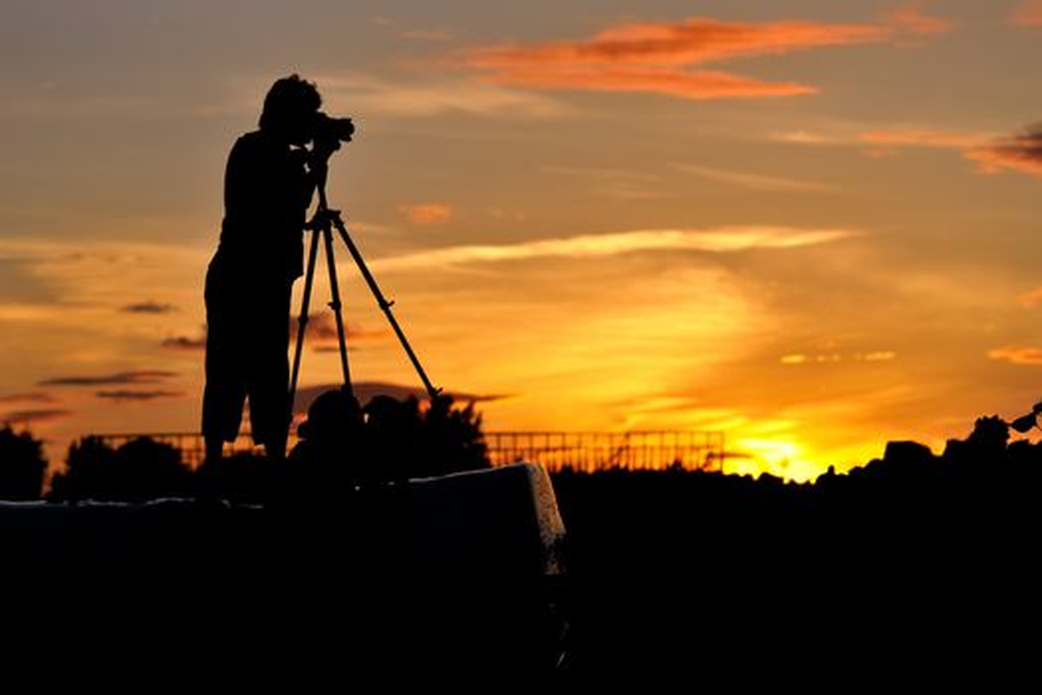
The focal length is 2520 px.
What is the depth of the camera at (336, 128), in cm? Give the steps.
Edges: (312, 130), (355, 130)
True size ~ 29.8 cm
Size in pixels = 355 - 312 = 43 px
Distance = focal length * true size / size in pixels = 2520 * 29.8 / 43 = 1746.4 cm
